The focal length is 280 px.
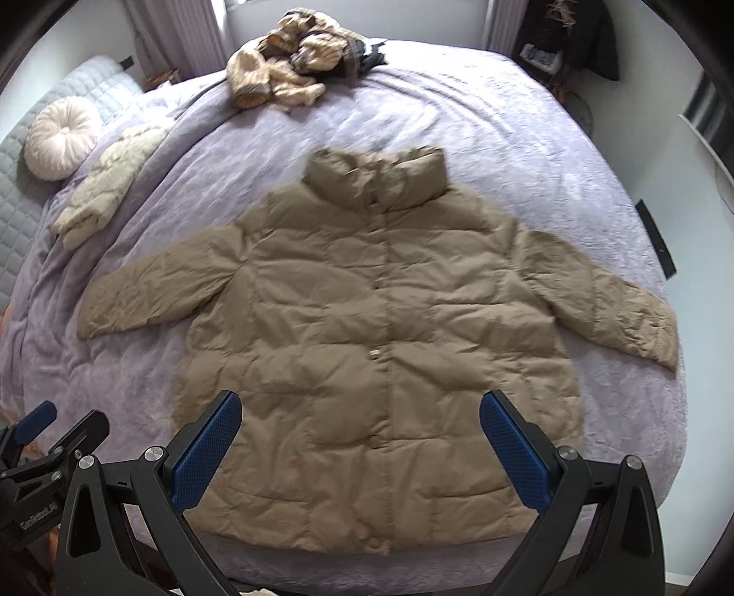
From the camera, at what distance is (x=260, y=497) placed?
264 millimetres

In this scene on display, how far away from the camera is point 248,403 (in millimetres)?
314

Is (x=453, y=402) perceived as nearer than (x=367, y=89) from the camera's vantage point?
Yes

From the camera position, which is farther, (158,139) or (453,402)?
(158,139)

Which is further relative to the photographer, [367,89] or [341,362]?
[367,89]

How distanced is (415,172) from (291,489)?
1.548ft

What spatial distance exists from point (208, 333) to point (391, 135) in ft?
1.73

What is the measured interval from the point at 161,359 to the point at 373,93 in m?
0.80

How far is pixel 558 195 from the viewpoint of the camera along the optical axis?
18.12 inches

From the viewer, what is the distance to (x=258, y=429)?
0.985ft

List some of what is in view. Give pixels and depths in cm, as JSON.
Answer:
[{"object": "tan quilted puffer jacket", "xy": [376, 330], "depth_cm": 34.7}, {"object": "lilac bedspread", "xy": [527, 137], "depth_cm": 53.9}]

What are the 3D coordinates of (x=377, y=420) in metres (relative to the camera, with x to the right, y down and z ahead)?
(0.017, 0.113, 0.296)

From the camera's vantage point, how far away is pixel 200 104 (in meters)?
0.58

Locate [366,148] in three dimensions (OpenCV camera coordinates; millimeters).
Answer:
(10, -337, 514)

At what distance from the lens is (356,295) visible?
1.212ft

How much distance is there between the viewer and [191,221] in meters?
0.49

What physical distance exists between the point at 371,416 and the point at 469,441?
4.48 inches

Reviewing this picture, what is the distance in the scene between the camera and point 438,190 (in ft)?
1.40
